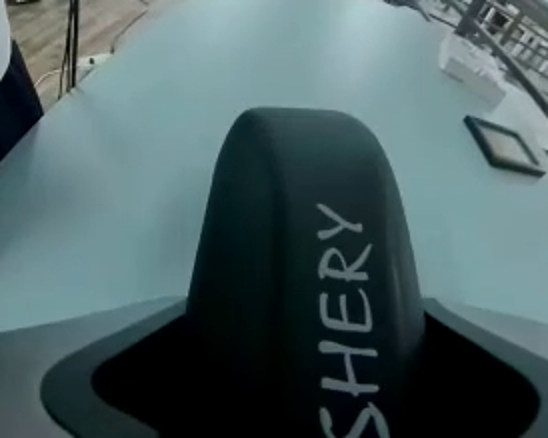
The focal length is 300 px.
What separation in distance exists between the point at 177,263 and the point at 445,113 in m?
0.473

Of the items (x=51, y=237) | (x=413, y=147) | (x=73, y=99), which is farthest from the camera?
(x=413, y=147)

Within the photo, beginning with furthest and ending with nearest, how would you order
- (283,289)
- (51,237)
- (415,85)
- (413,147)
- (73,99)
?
(415,85)
(413,147)
(73,99)
(51,237)
(283,289)

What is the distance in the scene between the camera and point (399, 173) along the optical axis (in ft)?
1.096

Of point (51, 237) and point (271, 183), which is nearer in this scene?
point (271, 183)

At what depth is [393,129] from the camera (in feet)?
1.247

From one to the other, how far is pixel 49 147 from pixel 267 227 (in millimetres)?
274

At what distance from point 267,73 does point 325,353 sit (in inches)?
15.32

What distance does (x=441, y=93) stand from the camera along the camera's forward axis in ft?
1.575

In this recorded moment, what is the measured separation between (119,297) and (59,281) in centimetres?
4.6

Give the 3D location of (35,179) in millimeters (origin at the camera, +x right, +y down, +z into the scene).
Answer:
(-208, -26, 231)

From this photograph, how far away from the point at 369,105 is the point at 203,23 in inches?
11.85

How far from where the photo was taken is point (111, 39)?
1851 millimetres

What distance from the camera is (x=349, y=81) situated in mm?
422

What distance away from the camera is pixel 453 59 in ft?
1.707

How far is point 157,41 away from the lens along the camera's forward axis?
370 millimetres

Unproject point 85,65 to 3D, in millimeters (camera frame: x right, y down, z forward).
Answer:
(-1255, -926, 1651)

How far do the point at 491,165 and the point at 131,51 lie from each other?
0.551 m

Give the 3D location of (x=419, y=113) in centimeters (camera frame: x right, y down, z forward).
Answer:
(22.8, -16.3, 41.9)

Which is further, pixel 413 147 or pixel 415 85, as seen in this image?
pixel 415 85

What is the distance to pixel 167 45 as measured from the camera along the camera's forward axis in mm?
369

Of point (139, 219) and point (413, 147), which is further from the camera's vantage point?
point (413, 147)

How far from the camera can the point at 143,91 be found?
0.313m
